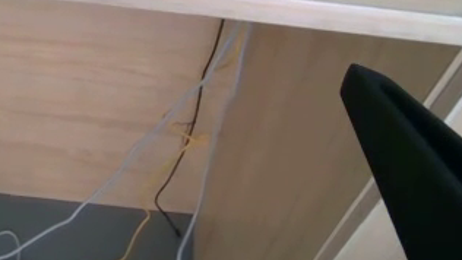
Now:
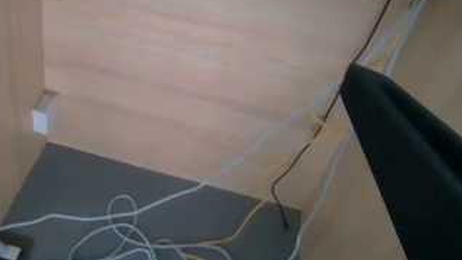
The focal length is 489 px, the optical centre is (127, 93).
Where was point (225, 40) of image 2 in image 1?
[73, 57]
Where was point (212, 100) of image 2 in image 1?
[76, 119]
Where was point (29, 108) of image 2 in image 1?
out of view
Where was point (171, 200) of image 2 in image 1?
[57, 229]
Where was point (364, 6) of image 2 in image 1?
hidden
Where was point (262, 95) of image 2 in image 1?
[125, 109]
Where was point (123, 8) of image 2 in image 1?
out of view
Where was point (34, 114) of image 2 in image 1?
out of view
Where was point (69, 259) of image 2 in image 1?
out of view
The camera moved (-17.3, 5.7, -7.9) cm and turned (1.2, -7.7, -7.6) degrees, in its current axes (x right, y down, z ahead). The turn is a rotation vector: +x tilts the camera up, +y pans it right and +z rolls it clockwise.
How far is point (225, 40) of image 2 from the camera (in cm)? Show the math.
Match in image 1: (73, 57)
Lens distortion: small
Corrected for the turn = (73, 57) rotated by (-1.2, 7.7, 7.6) degrees = (143, 65)
Disparity in x = 143 - 225 = -82 px
Pixels from centre = 143 - 127 = 16 px
Depth = (focal length × move right - pixels from centre × move ahead) / disparity = (489 × (-17.3) - 16 × (-7.9)) / (-82) = (-8459.7 - (-126.4)) / (-82) = -8333.3 / (-82) = 101.6 cm
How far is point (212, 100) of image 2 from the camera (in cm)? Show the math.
Match in image 1: (76, 119)
Lens distortion: small
Corrected for the turn = (76, 119) rotated by (-1.2, 7.7, 7.6) degrees = (138, 126)
Disparity in x = 138 - 212 = -74 px
Pixels from centre = 138 - 127 = 11 px
Depth = (focal length × move right - pixels from centre × move ahead) / disparity = (489 × (-17.3) - 11 × (-7.9)) / (-74) = (-8459.7 - (-86.9)) / (-74) = -8372.8 / (-74) = 113.1 cm
